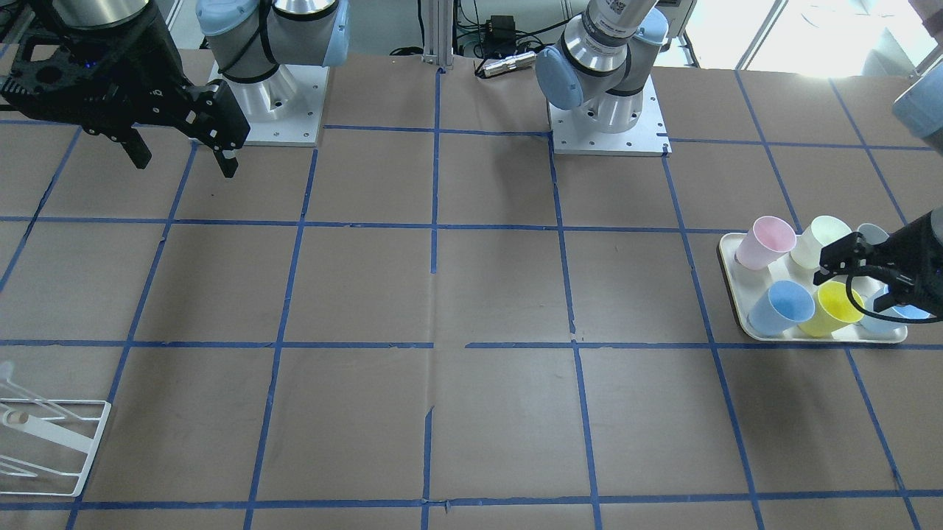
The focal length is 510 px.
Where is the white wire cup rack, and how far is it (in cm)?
(64, 437), 69.1 cm
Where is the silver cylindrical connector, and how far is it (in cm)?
(511, 62), 117.6 cm
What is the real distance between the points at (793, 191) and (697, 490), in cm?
65.7
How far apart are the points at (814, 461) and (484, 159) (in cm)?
76.9
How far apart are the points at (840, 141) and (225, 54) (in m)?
1.286
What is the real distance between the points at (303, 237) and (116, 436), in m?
0.418
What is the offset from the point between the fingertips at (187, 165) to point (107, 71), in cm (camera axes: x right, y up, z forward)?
1.1, 4.6, -13.2
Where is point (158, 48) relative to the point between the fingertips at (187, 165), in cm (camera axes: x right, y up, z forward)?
4.4, 6.9, -12.1
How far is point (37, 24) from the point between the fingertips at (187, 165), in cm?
17.8
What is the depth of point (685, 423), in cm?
80.5
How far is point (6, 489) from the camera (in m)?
0.710
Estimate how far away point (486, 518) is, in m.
0.724
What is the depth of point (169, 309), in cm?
86.4
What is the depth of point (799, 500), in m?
0.759
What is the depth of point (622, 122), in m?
1.085
